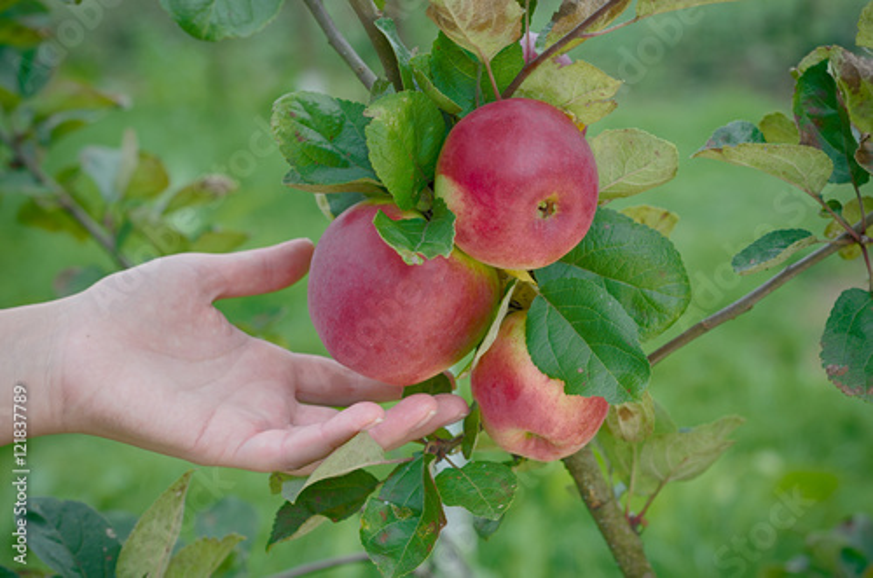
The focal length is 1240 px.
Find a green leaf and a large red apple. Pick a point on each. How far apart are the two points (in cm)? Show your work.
Green leaf: pixel (629, 269), depth ≈ 51.6 cm
Large red apple: pixel (395, 301), depth ≈ 49.5 cm
Offset across the image ≈ 9.8 cm
Depth offset = 51.6 - 49.5 = 2.1 cm
Distance = √(offset across the image² + depth offset²) = √(9.8² + 2.1²) = 10.0 cm
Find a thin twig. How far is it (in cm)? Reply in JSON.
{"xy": [751, 297], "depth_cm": 53.6}
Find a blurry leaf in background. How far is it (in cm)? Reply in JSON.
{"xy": [669, 454], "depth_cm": 60.9}
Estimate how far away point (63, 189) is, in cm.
85.0
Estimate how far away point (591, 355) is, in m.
0.49
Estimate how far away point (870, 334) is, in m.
0.52
